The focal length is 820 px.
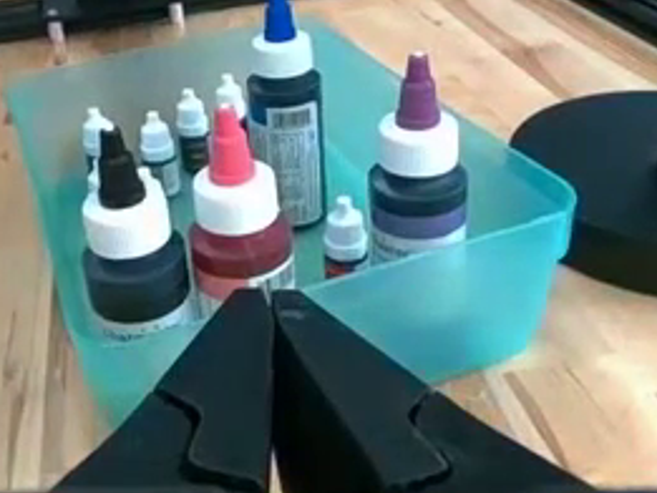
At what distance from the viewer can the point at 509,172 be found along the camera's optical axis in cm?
31.4

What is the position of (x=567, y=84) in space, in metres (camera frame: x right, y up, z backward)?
(0.146, 0.102, -0.534)

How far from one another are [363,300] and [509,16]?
0.439 meters

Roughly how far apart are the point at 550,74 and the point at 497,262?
0.302 m

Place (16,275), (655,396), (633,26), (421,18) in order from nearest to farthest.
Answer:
(655,396) → (16,275) → (633,26) → (421,18)

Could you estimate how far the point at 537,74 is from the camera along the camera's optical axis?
0.551m

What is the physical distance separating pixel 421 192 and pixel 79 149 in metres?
0.216

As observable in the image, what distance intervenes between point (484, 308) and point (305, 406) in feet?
0.731

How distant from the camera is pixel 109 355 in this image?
0.240 meters

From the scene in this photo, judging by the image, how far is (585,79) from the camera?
540mm

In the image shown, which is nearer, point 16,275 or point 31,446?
point 31,446

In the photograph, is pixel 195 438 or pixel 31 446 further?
pixel 31 446

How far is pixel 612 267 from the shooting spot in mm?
366

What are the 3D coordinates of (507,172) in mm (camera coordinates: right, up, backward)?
(64, 28, -315)

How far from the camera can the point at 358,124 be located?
42.8 cm

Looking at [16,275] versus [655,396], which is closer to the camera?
[655,396]

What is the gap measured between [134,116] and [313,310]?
14.34 inches

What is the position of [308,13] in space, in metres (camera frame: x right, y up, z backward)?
(-0.017, 0.193, -0.675)

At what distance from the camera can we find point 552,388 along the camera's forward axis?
32.2 cm

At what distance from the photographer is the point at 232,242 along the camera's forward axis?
253 millimetres

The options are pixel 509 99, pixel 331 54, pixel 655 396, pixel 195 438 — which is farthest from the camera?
pixel 509 99

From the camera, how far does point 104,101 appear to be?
1.402ft

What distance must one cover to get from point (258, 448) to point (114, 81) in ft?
1.283
